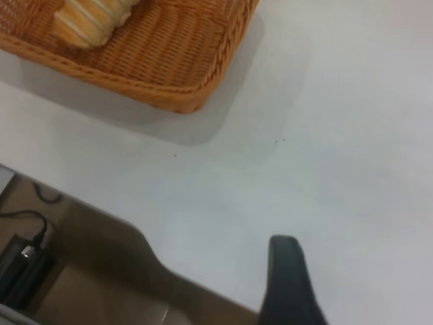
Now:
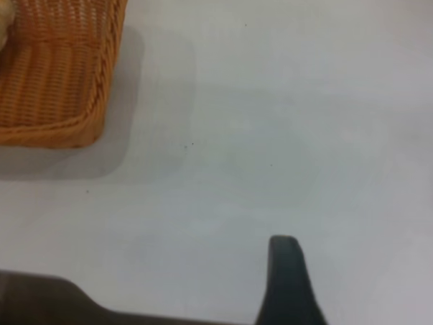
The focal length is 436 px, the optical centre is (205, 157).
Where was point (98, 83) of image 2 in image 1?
[219, 60]
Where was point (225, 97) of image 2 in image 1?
[329, 104]
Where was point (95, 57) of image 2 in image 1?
[216, 32]
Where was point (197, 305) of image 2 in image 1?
[246, 291]
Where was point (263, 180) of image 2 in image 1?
[343, 196]
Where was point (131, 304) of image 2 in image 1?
[186, 269]
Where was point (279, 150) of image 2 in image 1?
[368, 172]
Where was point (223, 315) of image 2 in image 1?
hidden
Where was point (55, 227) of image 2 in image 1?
[139, 179]
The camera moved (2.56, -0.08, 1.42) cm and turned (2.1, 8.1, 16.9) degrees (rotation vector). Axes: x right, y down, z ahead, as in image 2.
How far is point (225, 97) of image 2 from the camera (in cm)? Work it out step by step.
In image 1: (329, 104)
Lens distortion: small
Without the rotation = (329, 104) rotated by (-2.1, -8.1, -16.9) degrees = (247, 97)
Parallax in x = 247 - 225 = 22 px
Pixels from centre = 247 - 205 = 42 px
Depth = (focal length * move right - pixels from centre * move ahead) / parallax = (436 * 2.56 - 42 * 1.42) / 22 = (1116.16 - 59.64) / 22 = 1056.52 / 22 = 48.0 cm
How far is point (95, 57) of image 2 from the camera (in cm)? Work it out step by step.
In image 1: (216, 32)
Lens distortion: small
Without the rotation = (216, 32) rotated by (-2.1, -8.1, -16.9) degrees = (120, 59)
Parallax in x = 120 - 95 = 25 px
Pixels from centre = 120 - 205 = -85 px
Depth = (focal length * move right - pixels from centre * move ahead) / parallax = (436 * 2.56 - (-85) * 1.42) / 25 = (1116.16 - (-120.7)) / 25 = 1236.86 / 25 = 49.5 cm
